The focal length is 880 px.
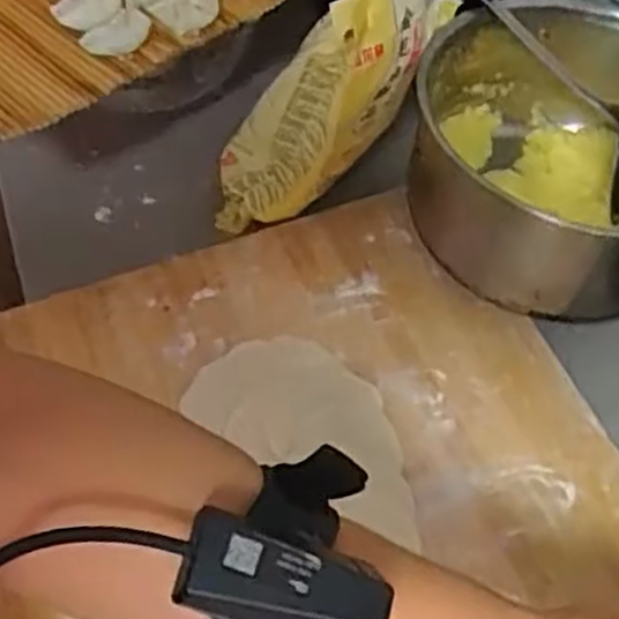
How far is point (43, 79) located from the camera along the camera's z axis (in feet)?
2.080

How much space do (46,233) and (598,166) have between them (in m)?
0.494

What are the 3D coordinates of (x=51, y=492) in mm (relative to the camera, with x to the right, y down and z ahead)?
(-91, 64, 309)

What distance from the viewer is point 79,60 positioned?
0.641 metres

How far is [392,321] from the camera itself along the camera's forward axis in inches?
26.69

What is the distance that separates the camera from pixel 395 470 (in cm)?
60.4

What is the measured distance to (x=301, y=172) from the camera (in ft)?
2.267

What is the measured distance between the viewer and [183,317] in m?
0.674

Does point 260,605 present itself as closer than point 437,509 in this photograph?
Yes

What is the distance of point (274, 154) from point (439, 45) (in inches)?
6.03

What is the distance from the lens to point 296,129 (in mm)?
653

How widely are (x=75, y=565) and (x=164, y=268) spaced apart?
42.4 centimetres

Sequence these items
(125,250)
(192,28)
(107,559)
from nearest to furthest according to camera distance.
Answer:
(107,559), (192,28), (125,250)

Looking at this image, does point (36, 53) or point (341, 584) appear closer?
point (341, 584)

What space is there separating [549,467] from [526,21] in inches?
14.11

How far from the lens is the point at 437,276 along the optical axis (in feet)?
2.386

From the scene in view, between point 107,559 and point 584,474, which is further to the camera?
point 584,474

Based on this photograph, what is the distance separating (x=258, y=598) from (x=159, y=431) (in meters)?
0.078

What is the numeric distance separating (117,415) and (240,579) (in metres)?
0.085

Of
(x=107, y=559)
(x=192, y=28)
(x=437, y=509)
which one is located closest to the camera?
(x=107, y=559)

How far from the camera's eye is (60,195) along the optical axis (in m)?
0.795

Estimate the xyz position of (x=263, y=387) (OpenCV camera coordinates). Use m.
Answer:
(-0.033, 0.055, 0.629)

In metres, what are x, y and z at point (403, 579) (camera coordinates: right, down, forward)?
(0.037, 0.107, 0.355)
